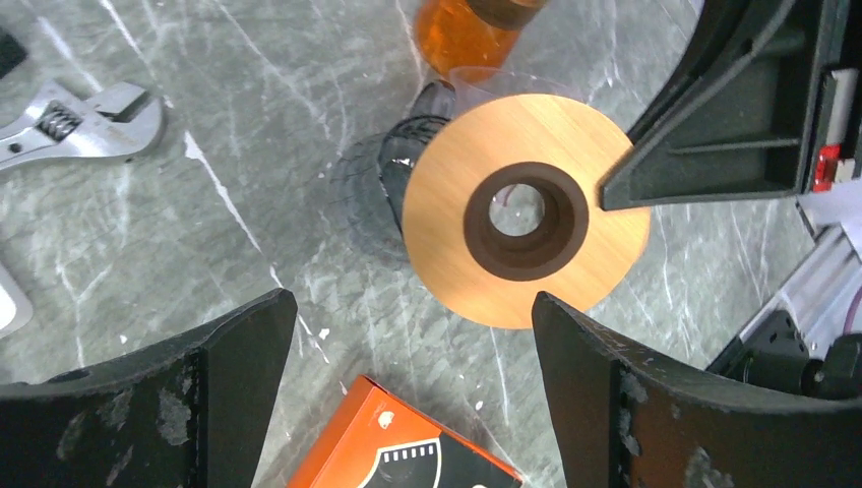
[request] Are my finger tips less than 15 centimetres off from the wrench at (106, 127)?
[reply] no
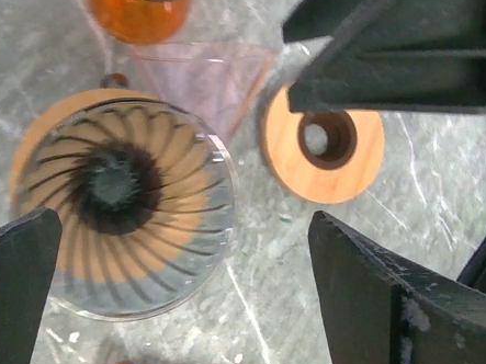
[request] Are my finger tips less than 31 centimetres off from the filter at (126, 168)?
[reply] yes
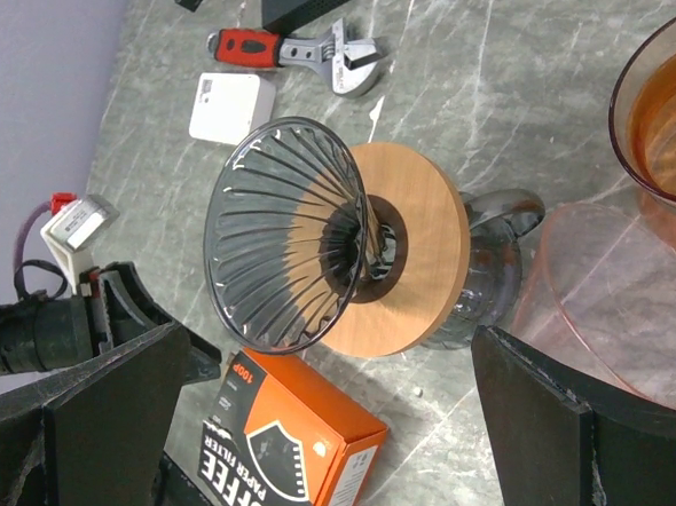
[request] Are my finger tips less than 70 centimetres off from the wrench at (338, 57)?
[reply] yes
